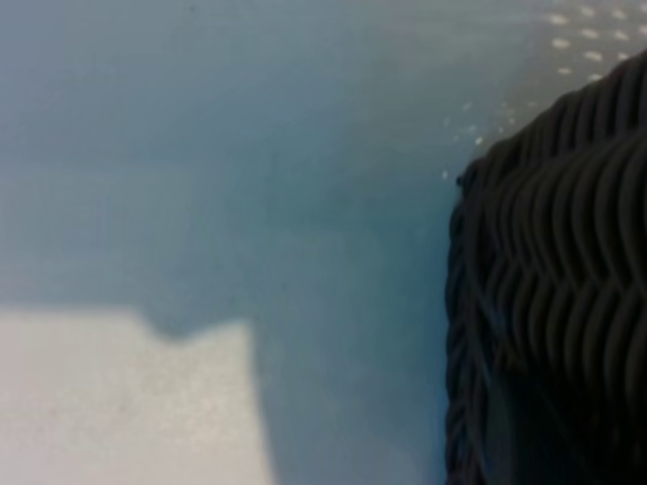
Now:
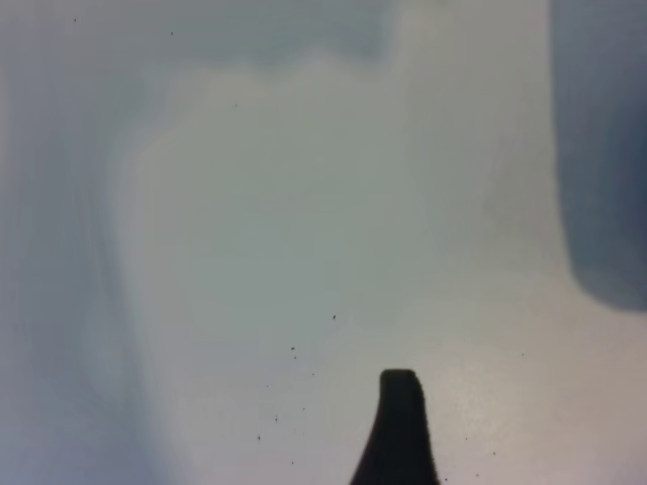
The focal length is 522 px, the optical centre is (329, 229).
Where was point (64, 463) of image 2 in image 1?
out of view
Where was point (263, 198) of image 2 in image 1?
out of view
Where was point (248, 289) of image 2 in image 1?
out of view
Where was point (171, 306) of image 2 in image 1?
out of view
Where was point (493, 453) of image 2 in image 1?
out of view
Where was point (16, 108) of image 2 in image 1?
out of view
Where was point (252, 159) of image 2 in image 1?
out of view
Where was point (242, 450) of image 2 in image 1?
out of view
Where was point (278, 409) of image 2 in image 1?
out of view
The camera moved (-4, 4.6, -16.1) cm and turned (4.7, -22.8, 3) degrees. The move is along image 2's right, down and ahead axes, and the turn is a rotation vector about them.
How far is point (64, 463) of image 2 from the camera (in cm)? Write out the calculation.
In image 1: out of view, so can't triangulate
Depth by eye ~ 28.9 cm
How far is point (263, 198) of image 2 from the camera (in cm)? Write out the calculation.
In image 1: out of view, so can't triangulate
Depth by eye ~ 25.4 cm
